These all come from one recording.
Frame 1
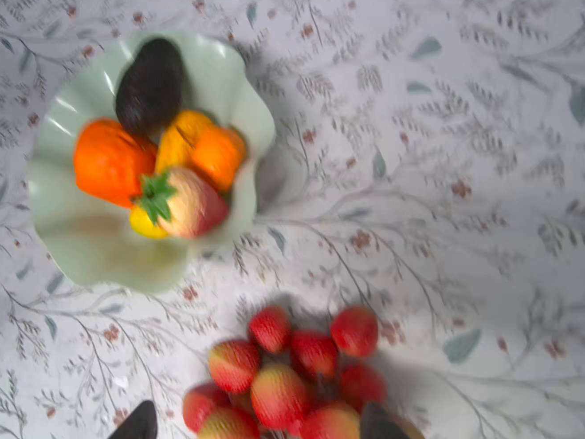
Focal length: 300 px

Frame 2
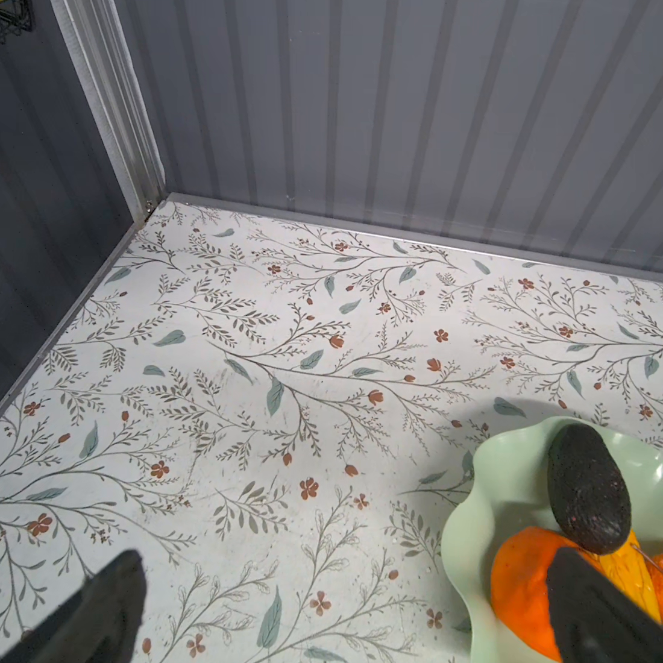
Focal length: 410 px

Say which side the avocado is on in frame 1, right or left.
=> Left
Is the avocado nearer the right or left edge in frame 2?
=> Right
